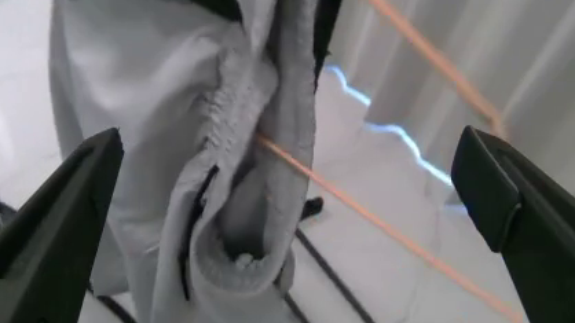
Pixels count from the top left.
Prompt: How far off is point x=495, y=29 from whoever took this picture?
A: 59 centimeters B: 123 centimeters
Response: B: 123 centimeters

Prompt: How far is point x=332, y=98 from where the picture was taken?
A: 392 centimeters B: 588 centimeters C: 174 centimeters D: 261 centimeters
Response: C: 174 centimeters

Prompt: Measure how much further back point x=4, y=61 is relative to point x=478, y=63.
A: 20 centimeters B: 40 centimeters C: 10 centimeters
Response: A: 20 centimeters

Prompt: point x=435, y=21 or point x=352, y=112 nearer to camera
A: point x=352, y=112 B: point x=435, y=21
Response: B: point x=435, y=21

